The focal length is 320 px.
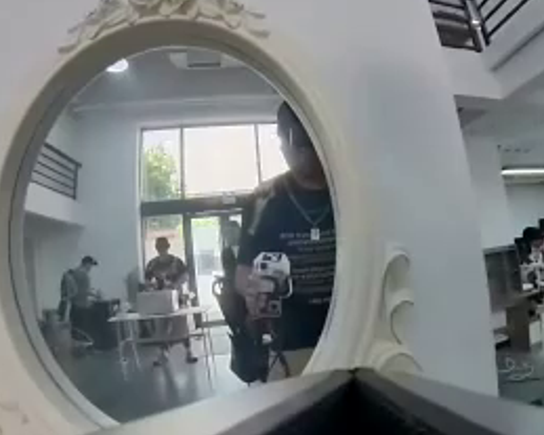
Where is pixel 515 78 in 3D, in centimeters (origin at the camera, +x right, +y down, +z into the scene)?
(203.2, -123.9, 208.1)

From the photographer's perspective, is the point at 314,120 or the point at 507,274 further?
the point at 507,274

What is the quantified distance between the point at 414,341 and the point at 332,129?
1.062 feet

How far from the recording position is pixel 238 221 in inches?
17.26

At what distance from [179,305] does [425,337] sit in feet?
1.147

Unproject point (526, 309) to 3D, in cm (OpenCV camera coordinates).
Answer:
(289.8, 110.9, 284.3)

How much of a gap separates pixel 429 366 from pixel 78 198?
22.03 inches

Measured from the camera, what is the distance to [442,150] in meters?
0.464

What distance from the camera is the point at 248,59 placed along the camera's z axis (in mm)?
440

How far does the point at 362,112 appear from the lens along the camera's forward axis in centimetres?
45.1

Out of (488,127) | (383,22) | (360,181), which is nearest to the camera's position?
(360,181)

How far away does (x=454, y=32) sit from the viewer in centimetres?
249.7

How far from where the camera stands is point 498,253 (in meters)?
3.160

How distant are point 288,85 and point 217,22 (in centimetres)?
14.2

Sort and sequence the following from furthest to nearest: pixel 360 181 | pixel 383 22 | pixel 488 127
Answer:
pixel 488 127, pixel 383 22, pixel 360 181

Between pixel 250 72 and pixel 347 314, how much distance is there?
36.8 cm

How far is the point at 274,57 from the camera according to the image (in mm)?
420

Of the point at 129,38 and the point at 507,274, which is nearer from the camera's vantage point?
the point at 129,38

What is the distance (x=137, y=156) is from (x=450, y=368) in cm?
55.9

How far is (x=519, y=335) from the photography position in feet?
9.273

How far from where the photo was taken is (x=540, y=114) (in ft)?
8.442

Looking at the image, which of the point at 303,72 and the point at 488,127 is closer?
the point at 303,72

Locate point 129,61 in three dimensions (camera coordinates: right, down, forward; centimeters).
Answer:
(-22.5, -23.3, 45.8)
